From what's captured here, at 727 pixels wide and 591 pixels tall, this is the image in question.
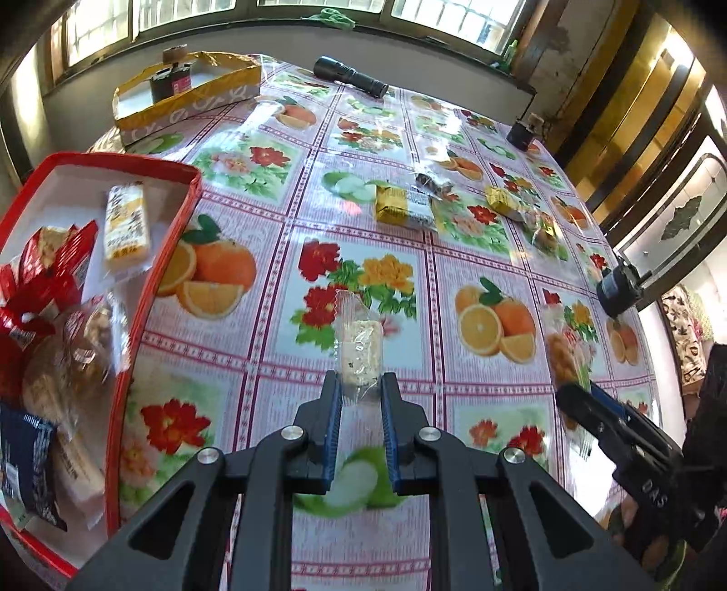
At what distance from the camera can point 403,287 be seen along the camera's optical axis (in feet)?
0.695

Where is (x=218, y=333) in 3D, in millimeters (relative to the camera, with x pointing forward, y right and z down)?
(157, -88, 16)

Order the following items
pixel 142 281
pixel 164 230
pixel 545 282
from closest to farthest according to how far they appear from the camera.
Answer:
pixel 142 281, pixel 164 230, pixel 545 282

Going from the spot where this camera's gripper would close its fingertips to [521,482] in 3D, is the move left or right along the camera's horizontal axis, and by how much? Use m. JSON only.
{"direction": "right", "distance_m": 0.042}

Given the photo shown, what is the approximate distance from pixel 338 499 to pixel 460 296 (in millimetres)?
176

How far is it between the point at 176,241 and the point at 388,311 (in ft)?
0.504

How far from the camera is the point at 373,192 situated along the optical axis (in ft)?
0.846

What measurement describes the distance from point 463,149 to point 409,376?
0.379 m

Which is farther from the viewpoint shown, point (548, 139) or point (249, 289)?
point (548, 139)

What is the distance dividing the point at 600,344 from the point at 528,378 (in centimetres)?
14.8

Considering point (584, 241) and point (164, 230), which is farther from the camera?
point (584, 241)

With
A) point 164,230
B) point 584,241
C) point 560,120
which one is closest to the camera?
point 164,230

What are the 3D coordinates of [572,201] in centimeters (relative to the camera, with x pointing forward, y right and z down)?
(39.3, 40.6, -20.4)

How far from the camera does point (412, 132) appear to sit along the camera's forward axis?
14.20 inches

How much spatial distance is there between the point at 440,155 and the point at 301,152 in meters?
0.194

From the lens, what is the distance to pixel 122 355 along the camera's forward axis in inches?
3.75

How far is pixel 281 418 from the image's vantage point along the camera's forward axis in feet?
0.488

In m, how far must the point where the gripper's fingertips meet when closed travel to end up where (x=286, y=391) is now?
0.054

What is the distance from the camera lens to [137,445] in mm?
107

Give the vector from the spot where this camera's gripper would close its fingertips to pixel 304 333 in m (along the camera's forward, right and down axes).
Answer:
(0.047, -0.036, -0.018)

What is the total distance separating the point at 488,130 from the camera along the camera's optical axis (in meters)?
0.466

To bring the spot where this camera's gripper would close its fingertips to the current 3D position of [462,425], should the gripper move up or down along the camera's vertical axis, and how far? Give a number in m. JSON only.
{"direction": "down", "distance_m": 0.045}

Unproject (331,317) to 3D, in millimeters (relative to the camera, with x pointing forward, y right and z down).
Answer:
(187, -19, 6)

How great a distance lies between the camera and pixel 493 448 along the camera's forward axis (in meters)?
0.164

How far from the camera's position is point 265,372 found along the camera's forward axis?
0.159 metres

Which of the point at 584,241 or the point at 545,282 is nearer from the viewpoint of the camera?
the point at 545,282

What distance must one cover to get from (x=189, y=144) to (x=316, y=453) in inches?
11.11
